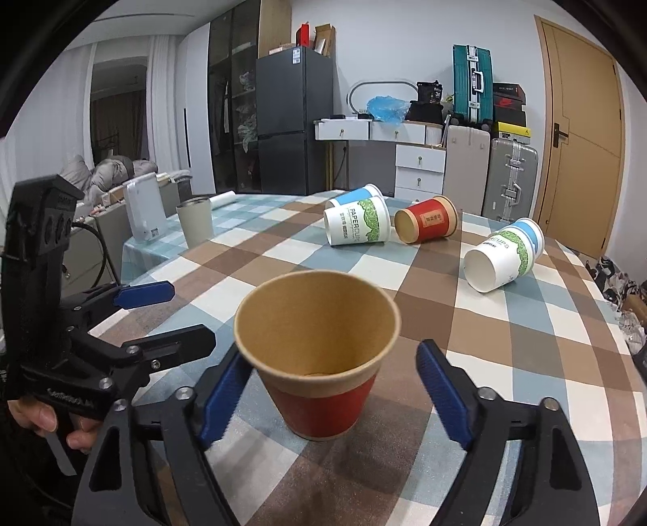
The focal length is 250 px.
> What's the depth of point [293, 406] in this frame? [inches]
4.0in.
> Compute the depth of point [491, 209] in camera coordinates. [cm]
141.9cm.
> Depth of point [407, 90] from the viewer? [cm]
154.3cm.
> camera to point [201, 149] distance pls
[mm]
2284mm.
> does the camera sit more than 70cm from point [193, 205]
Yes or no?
No.
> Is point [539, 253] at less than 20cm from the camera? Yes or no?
No.
